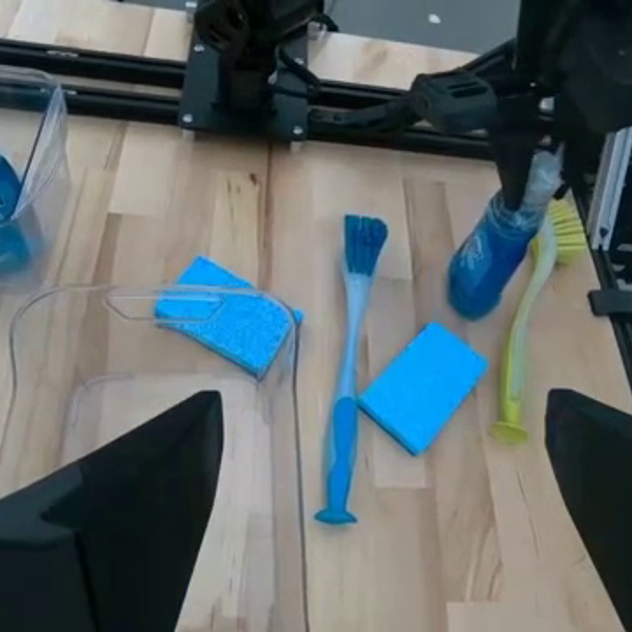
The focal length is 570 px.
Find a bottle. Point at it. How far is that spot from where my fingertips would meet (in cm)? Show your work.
Where the fingertips would meet: pixel (390, 420), depth ≈ 11.0 cm
Bottle: pixel (487, 260), depth ≈ 44.8 cm
Ahead = object depth - fingertip depth = 44.8 - 11.0 = 33.8 cm
Right of the fingertips ≈ 10.7 cm
Down from the fingertips ≈ -6.7 cm
Straight-line distance = √(ahead² + right² + down²) = √(33.8² + 10.7² + (-6.7)²) = 36.1 cm
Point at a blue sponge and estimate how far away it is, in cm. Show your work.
Pixel: (413, 397)
Opposite edges: (396, 359), (454, 412)
Span in pixels = √((454 - 396)² + (412 - 359)²) = 79 px
Physical span ≈ 6.3 cm
Depth = focal length · physical span / span in pixels = 570 · 6.3 / 79 = 45.5 cm
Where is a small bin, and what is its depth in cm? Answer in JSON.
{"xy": [4, 99], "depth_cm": 53.2}
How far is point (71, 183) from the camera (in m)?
0.513
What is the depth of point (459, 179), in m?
0.600
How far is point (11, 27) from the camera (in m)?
0.591
